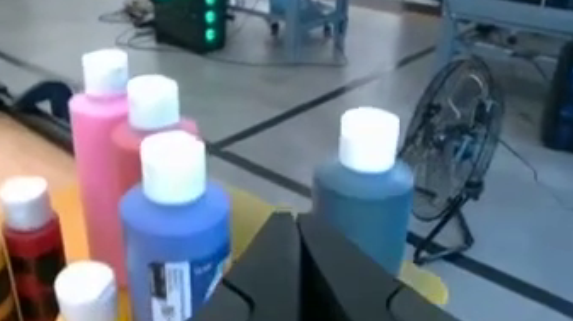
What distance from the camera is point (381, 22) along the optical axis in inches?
178.53

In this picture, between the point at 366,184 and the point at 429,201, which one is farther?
the point at 429,201

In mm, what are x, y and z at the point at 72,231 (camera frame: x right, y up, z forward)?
(-172, -57, 433)

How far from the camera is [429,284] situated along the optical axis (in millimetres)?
319

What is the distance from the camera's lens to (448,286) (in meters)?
1.706

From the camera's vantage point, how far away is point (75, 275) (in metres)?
0.248

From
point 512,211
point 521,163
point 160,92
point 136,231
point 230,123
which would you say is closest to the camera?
point 136,231

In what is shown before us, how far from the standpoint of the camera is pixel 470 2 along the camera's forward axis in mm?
2785

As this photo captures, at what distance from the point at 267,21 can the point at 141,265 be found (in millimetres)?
3917

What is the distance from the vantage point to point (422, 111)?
6.625 ft

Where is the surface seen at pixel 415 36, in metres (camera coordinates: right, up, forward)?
(0.967, 0.940, 4.222)

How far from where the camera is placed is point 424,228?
191.4 cm

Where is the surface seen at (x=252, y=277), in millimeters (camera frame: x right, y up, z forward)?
(-5, -16, 76)

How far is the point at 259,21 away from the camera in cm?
438.5

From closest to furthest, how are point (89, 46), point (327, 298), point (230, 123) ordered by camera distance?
point (327, 298) → point (230, 123) → point (89, 46)

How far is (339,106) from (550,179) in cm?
107.5

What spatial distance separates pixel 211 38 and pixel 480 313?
260.3 centimetres

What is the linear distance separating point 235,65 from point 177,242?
10.775ft

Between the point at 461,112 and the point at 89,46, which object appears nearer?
the point at 461,112

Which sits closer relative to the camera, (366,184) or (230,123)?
(366,184)

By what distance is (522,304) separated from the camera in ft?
5.422

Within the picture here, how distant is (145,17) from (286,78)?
156.2 centimetres

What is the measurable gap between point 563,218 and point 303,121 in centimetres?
121.0
